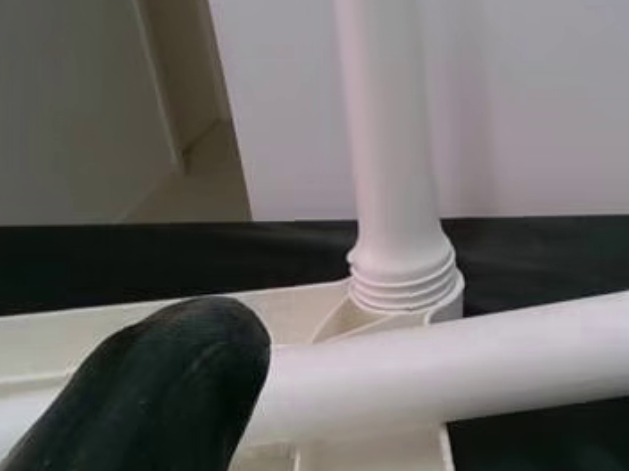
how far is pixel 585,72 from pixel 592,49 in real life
1.5 cm
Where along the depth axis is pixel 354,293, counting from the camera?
Around 33.9 cm.
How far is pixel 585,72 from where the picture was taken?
Roughly 45.9 cm.
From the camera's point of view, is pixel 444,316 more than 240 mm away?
yes
